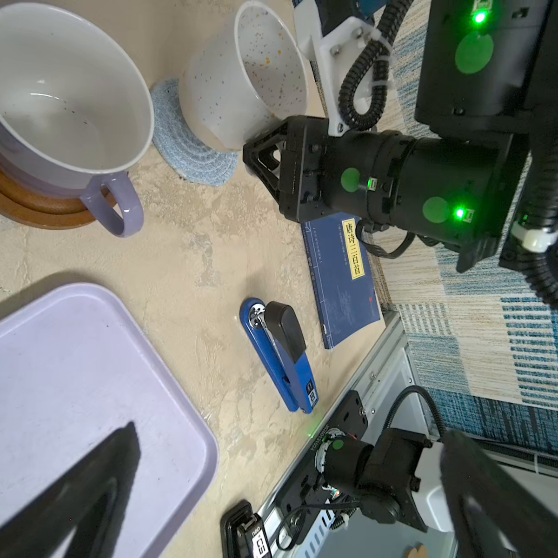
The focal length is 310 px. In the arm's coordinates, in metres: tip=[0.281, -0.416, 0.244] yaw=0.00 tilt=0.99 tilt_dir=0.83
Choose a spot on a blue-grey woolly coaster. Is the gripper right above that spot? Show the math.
Blue-grey woolly coaster: at (208, 167)
Spot straight below the gripper: (91, 382)
Gap right in the image ≈ 0.083 m
Gap up in the image ≈ 0.199 m
Image right, in the arm's axes = (cos(yaw), sin(yaw)) = (cos(0.00), sin(0.00)) = (1.000, 0.000)
Image up, in the arm's axes = (-sin(yaw), cos(yaw)) = (0.000, 1.000)
Move = gap right × image right + gap up × image up = 0.083 × (1.000, 0.000) + 0.199 × (0.000, 1.000) = (0.083, 0.199) m
Goal = tip + move = (0.281, -0.416) + (0.083, 0.199) = (0.364, -0.217) m
Length of the move = √(0.083² + 0.199²) = 0.216 m
Lined up (within 0.02 m)? 0.216 ≥ 0.02, so no
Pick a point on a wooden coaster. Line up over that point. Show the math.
Wooden coaster: at (43, 212)
Spot straight below the gripper: (91, 382)
Gap right in the image ≈ -0.046 m
Gap up in the image ≈ 0.117 m
Image right, in the arm's axes = (cos(yaw), sin(yaw)) = (cos(0.00), sin(0.00)) = (1.000, 0.000)
Image up, in the arm's axes = (-sin(yaw), cos(yaw)) = (0.000, 1.000)
Move = gap right × image right + gap up × image up = -0.046 × (1.000, 0.000) + 0.117 × (0.000, 1.000) = (-0.046, 0.117) m
Goal = tip + move = (0.281, -0.416) + (-0.046, 0.117) = (0.235, -0.299) m
Length of the move = √((-0.046)² + 0.117²) = 0.126 m
Lined up to begin with (within 0.02 m)? 0.126 ≥ 0.02, so no
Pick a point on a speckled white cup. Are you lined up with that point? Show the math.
Speckled white cup: at (242, 84)
Spot straight below the gripper: (91, 382)
Gap right in the image ≈ 0.049 m
Gap up in the image ≈ 0.210 m
Image right, in the arm's axes = (cos(yaw), sin(yaw)) = (cos(0.00), sin(0.00)) = (1.000, 0.000)
Image up, in the arm's axes = (-sin(yaw), cos(yaw)) = (0.000, 1.000)
Move = gap right × image right + gap up × image up = 0.049 × (1.000, 0.000) + 0.210 × (0.000, 1.000) = (0.049, 0.210) m
Goal = tip + move = (0.281, -0.416) + (0.049, 0.210) = (0.330, -0.206) m
Length of the move = √(0.049² + 0.210²) = 0.216 m
Lined up (within 0.02 m)? 0.216 ≥ 0.02, so no
